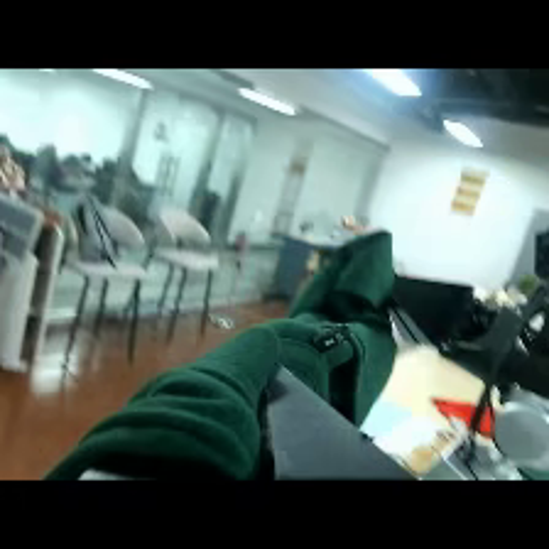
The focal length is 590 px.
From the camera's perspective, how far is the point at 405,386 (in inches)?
94.19

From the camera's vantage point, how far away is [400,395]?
225.4cm

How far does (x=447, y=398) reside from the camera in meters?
2.368

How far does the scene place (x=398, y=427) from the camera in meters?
1.943

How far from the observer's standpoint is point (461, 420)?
216.2 centimetres

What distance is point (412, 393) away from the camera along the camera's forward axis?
2.313 meters

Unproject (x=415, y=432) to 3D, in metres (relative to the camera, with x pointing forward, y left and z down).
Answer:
(1.937, -0.526, 0.490)

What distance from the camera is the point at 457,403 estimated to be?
91.87 inches

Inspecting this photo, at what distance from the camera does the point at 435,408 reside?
221.3cm

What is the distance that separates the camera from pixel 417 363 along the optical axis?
276.2 centimetres
